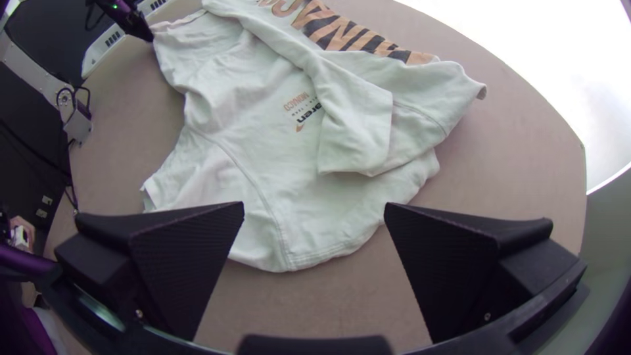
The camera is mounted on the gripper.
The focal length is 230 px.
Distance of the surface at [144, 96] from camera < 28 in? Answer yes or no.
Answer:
yes
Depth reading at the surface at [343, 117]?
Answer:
Seen from the camera, the surface at [343, 117] lies at a depth of 8.7 in.
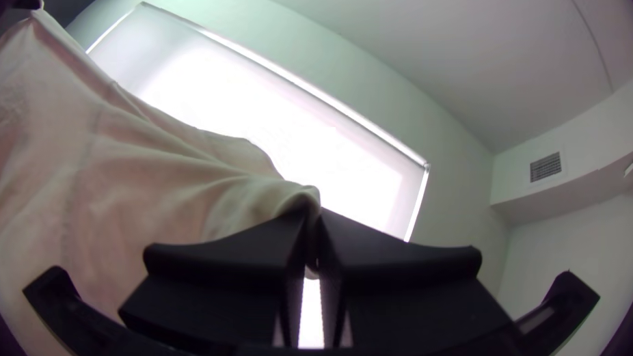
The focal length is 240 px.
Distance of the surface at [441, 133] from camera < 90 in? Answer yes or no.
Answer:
yes
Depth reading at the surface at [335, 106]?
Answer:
Seen from the camera, the surface at [335, 106] lies at a depth of 41.6 in.
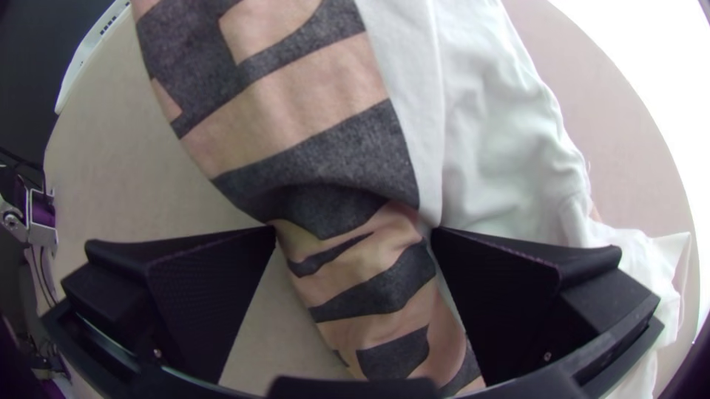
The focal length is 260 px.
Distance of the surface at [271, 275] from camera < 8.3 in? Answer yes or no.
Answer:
yes
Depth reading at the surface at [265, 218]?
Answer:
Seen from the camera, the surface at [265, 218] lies at a depth of 3.6 in.
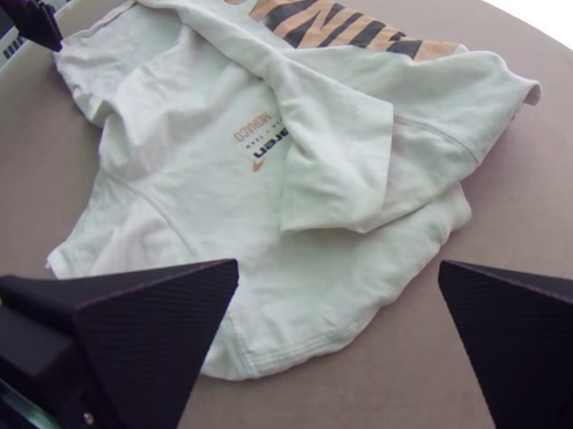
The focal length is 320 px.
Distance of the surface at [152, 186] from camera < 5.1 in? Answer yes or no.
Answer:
no
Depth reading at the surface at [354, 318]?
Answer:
Seen from the camera, the surface at [354, 318] lies at a depth of 7.3 in.
